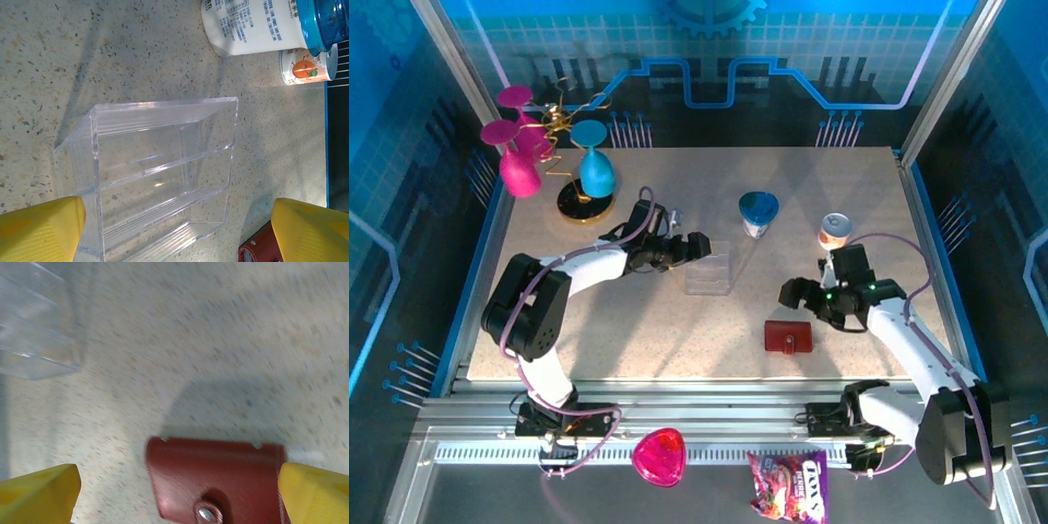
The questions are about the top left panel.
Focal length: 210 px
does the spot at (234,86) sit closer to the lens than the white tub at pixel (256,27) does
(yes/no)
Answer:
no
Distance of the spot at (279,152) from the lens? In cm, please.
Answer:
35.1 cm
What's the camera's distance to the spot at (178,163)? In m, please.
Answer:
0.196 m
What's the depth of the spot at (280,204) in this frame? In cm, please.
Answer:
8.5 cm
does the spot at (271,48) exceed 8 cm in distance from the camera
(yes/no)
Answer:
yes
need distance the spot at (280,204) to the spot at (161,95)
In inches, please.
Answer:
4.9 in
